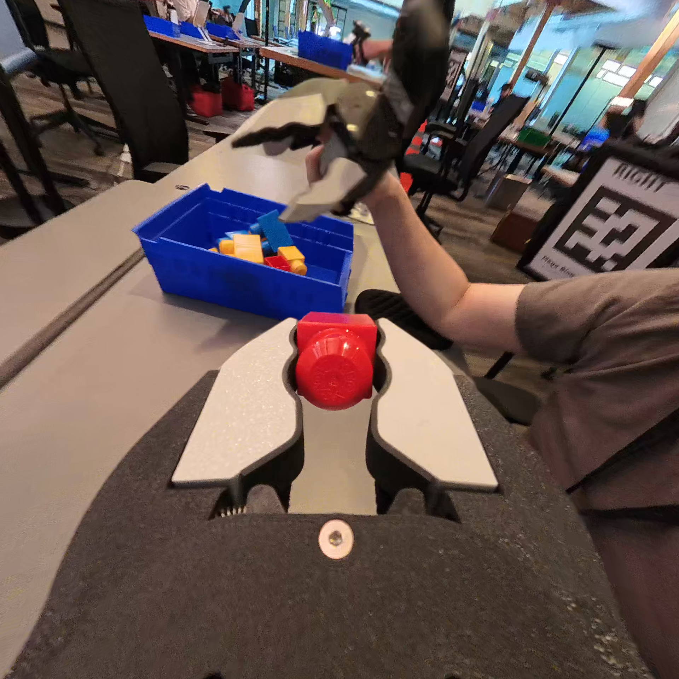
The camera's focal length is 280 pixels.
Could you estimate how far point [260, 169] is from the camera? (Unit: millimetres)
About 1003 mm.
Need depth of the grey table at [110, 349] from the camera. (Unit: millimetres)
About 354 mm.
How far is point [525, 386] to the grey table at [110, 349]? (Unit: millimetres)
About 1844 mm.
So how far away from us is point [502, 199] in this picture? (Unit: millimetres)
About 3745 mm.
How far is point [260, 169] away from point [587, 512]? (Unit: millimetres)
About 1183 mm.
Please report the distance between the lens and point [587, 512]. (Unit: millimetres)
About 310 mm.
am i right that point [674, 214] is further from camera than point [645, 373]
Yes.
